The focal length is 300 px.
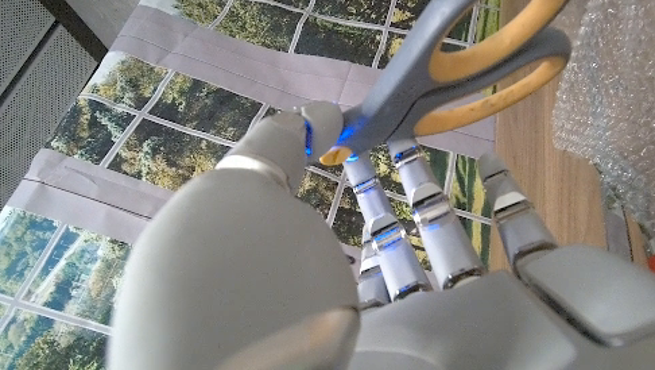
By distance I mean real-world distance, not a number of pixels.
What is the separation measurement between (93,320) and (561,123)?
0.679 metres

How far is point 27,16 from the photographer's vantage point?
1.246 meters

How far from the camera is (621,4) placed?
0.234 metres

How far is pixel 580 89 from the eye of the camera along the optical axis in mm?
306

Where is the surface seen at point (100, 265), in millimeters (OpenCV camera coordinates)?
(-344, 115, 488)

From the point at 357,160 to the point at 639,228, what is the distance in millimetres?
241

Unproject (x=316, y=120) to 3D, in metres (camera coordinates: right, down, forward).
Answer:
(-0.003, -0.020, 0.106)

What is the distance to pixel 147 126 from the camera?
606 mm

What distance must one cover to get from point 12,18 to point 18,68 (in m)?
0.148

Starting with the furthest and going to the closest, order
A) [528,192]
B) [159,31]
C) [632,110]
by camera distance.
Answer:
[159,31] → [528,192] → [632,110]

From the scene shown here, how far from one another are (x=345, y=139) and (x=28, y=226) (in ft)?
1.982

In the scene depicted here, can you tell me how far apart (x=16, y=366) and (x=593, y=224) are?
2.382 feet

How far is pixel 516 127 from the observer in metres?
0.488

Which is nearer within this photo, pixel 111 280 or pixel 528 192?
pixel 528 192

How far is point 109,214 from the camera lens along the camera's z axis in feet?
1.706

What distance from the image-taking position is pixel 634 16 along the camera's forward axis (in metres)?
0.222

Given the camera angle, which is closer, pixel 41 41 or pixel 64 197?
pixel 64 197

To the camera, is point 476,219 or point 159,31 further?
point 159,31

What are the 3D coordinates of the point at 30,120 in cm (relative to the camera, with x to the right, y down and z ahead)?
(-110.4, -21.1, 127.2)

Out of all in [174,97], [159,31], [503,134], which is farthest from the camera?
[159,31]

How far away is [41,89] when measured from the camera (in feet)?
4.253

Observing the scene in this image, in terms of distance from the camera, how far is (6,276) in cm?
47.8

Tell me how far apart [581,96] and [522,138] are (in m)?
0.161
